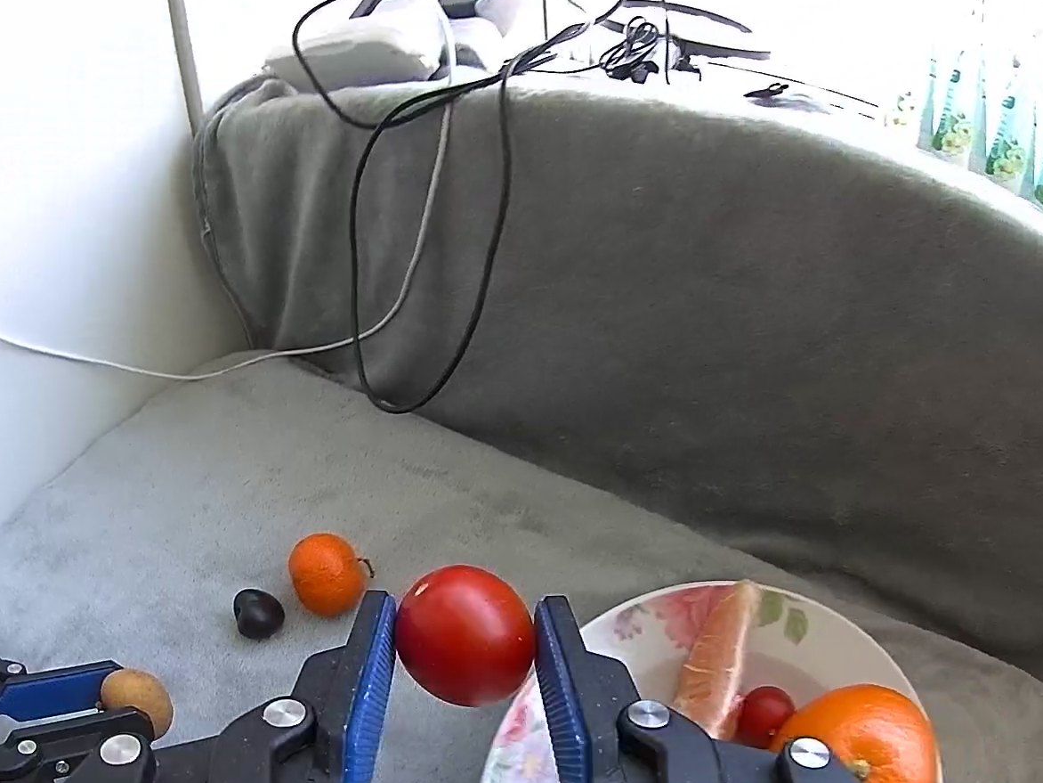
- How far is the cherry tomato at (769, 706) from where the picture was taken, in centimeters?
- 16.7 cm
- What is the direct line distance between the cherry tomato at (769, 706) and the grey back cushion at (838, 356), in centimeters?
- 14.2 cm
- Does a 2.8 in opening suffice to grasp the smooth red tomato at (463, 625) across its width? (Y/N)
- Y
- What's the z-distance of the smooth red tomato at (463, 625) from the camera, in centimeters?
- 11.1 cm
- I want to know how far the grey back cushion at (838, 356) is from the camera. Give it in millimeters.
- 183 mm
